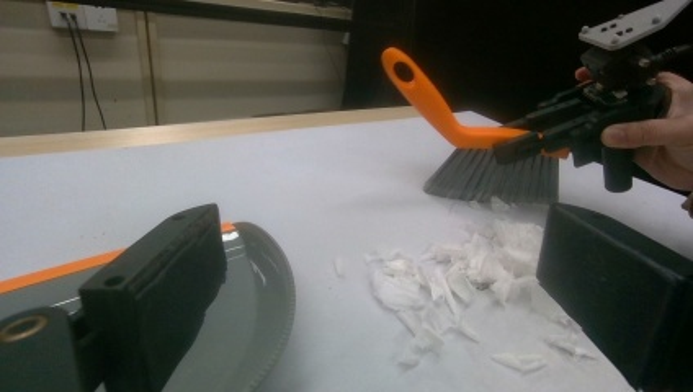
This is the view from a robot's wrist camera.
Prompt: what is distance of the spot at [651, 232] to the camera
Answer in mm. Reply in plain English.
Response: Approximately 389 millimeters.

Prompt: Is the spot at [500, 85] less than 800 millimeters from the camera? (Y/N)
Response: N

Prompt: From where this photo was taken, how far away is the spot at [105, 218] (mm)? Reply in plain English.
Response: It's about 256 millimeters away.

